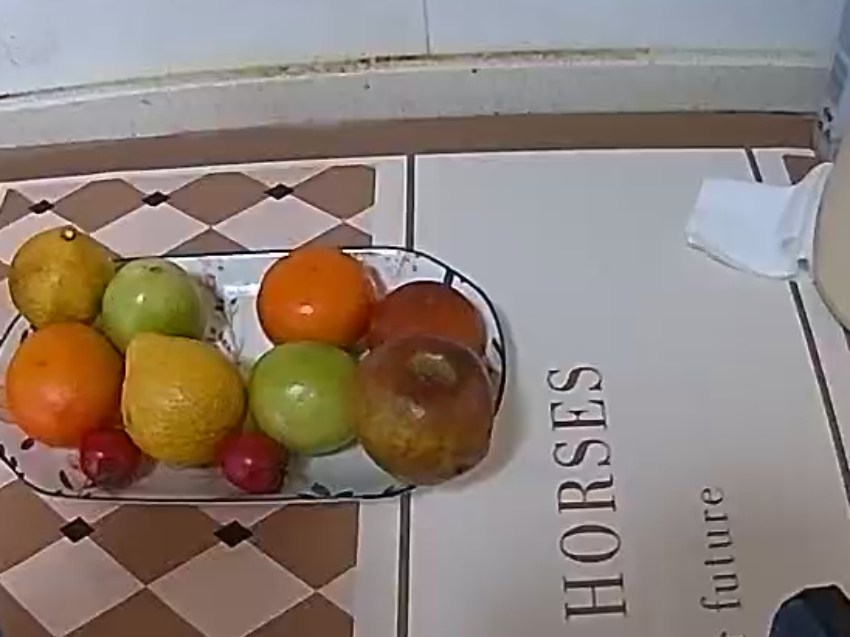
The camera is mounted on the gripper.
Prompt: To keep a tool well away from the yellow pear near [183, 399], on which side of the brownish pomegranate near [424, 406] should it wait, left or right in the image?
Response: Right.

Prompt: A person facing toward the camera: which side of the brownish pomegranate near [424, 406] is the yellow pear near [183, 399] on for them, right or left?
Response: Right.

